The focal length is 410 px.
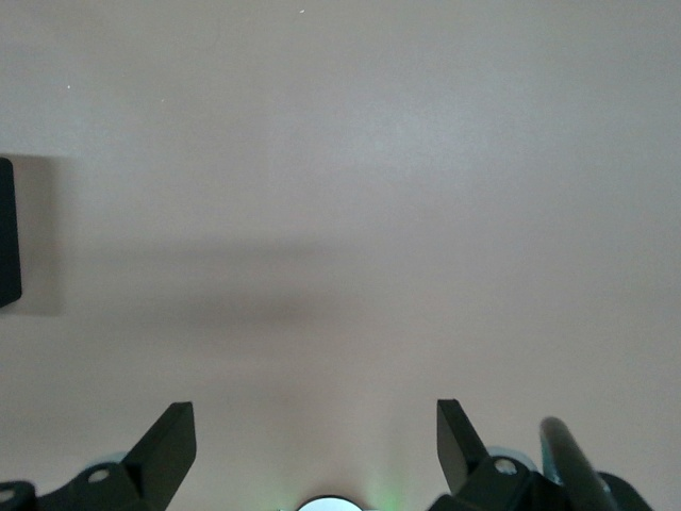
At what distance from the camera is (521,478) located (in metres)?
0.102

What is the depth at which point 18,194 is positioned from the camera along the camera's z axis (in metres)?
0.633

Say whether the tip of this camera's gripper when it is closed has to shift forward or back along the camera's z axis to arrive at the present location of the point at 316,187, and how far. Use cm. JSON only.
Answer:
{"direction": "forward", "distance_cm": 46.5}

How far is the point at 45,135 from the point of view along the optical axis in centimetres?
61.8

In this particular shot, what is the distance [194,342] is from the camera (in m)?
0.677

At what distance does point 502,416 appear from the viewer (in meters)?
0.694

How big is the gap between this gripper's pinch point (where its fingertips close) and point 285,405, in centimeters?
57.1

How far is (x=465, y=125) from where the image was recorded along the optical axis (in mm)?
609

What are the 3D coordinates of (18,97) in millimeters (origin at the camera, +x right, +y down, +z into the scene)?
(-483, -238, 608)

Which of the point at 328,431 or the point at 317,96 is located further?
the point at 328,431

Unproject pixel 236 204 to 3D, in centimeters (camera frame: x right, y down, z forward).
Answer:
(-16.4, -8.0, 63.4)

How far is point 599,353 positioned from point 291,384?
513 millimetres

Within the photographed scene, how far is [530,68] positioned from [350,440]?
0.653 meters

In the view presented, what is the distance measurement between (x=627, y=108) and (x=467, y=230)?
291 millimetres

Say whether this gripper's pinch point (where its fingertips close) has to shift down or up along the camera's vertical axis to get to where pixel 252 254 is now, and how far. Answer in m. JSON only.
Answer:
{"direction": "up", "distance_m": 0.063}

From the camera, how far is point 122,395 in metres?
0.695

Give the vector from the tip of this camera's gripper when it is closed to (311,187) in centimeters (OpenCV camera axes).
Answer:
(-3.8, -16.5, 46.5)

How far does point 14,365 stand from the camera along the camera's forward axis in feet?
2.253

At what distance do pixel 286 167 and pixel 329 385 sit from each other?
0.362 meters

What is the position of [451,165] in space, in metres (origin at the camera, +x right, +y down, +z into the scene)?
(0.163, -0.138, 0.620)

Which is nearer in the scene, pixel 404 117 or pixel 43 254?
pixel 404 117

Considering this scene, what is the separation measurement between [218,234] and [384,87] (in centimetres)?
33.5

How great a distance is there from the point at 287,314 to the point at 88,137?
1.331ft

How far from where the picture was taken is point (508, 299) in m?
0.657
